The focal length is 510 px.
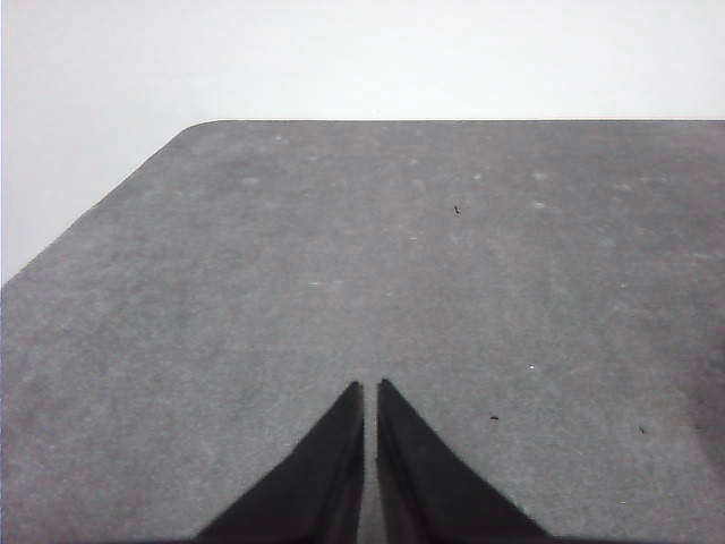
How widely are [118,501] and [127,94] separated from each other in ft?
2.034

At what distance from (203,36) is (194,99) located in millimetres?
81

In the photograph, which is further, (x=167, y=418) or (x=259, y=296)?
(x=259, y=296)

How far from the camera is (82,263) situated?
0.403 meters

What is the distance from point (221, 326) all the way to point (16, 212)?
656mm

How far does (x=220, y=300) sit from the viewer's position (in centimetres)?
35.9

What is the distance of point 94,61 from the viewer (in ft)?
2.221

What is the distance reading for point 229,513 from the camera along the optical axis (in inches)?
2.85

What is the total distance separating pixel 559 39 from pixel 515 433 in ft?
1.861

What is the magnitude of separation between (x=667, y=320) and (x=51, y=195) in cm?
81.9

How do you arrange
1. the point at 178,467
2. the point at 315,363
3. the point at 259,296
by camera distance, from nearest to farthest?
the point at 178,467
the point at 315,363
the point at 259,296

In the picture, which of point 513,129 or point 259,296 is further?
point 513,129

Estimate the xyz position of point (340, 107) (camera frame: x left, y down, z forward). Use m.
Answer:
(0.042, -0.226, 0.702)

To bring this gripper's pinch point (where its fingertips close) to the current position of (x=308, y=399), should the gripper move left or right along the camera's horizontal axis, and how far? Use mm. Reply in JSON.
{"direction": "left", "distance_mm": 35}

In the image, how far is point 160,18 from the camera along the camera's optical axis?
652 mm

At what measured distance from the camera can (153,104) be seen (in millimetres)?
706

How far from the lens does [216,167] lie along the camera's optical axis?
57.5 cm

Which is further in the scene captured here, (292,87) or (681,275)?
(292,87)

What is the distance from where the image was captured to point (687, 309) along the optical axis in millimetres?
341

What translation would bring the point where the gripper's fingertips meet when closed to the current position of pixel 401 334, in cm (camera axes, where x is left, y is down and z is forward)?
(-1.8, 1.0, 20.2)

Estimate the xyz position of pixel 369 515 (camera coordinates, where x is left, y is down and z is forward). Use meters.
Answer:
(0.001, 0.105, 0.223)

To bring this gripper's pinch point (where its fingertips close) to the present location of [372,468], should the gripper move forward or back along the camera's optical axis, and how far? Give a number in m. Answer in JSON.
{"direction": "forward", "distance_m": 0.119}

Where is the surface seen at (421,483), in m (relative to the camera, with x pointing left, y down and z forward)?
(-0.008, 0.032, 0.078)

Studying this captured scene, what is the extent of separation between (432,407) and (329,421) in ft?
0.598

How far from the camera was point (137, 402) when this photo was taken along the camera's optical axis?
28.0 cm

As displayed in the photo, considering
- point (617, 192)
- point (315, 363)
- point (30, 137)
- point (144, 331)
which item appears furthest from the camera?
point (30, 137)

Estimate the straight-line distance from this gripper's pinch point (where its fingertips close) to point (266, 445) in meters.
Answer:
0.152
